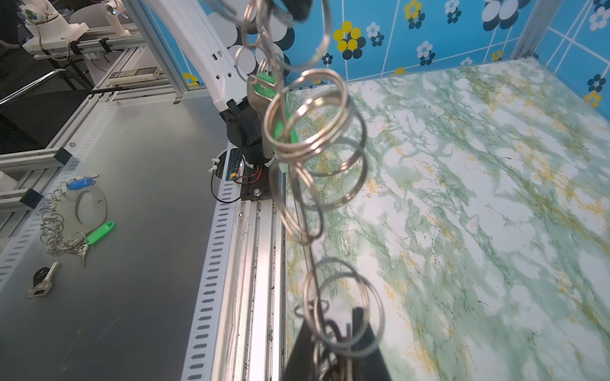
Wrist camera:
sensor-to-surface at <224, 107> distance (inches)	16
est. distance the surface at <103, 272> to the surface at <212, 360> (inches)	10
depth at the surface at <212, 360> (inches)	14
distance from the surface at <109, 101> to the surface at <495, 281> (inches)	40
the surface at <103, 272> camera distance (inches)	18
